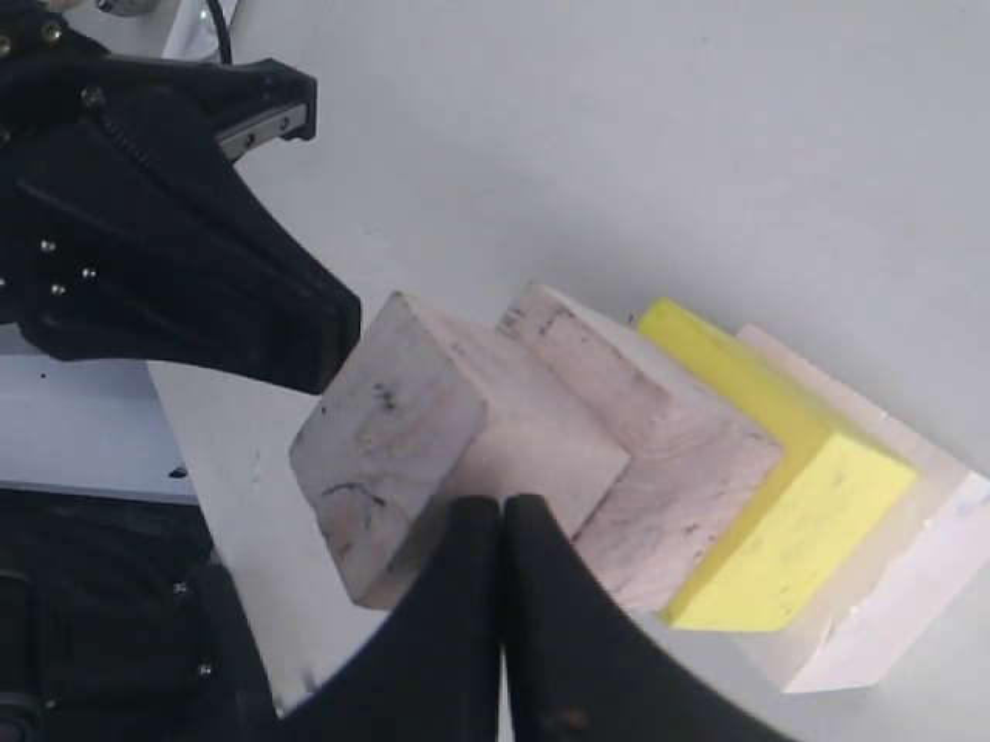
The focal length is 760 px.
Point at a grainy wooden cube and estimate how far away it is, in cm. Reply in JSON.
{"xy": [441, 410], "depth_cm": 12.2}
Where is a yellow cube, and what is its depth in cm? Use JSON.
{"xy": [837, 479], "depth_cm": 18.0}
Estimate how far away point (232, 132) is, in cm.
25.3
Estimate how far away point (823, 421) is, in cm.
17.0
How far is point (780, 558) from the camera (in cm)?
18.9
